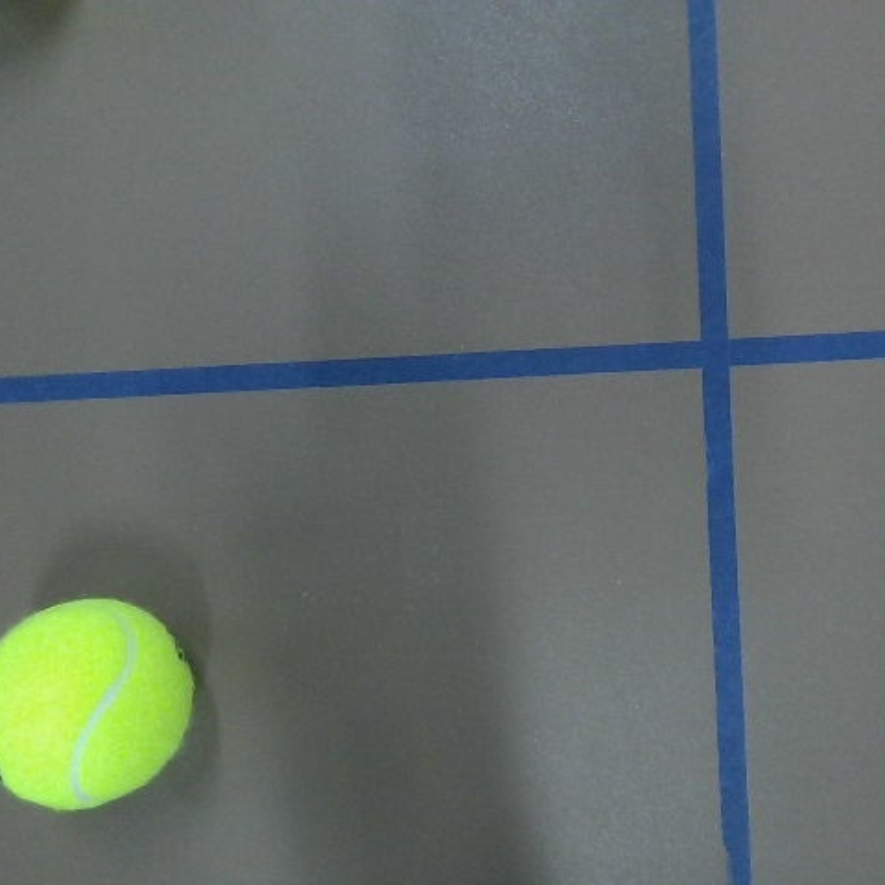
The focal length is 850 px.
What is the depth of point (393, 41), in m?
0.321
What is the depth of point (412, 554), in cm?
32.3
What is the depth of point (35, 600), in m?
0.330
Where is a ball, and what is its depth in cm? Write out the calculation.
Location: (82, 705)
Endpoints: (43, 611), (118, 798)
Size in pixels = √((118 - 43)² + (798 - 611)²) = 201 px
Real size ≈ 6.6 cm
Depth = focal length · real size / size in pixels = 850 · 6.6 / 201 = 27.9 cm
